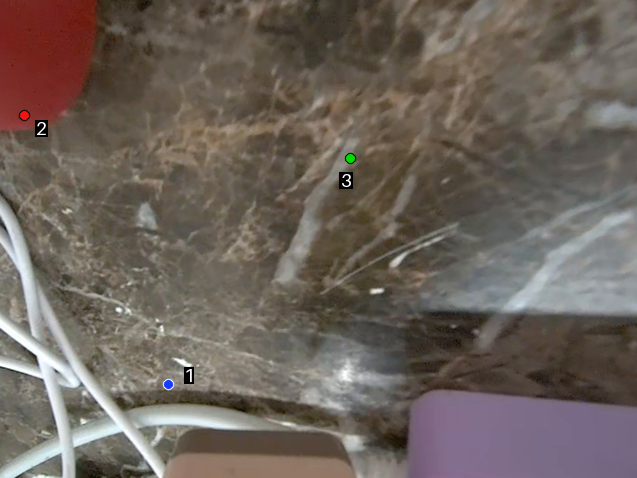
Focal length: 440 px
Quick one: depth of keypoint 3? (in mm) 108
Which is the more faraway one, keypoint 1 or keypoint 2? keypoint 1
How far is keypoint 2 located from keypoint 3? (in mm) 76
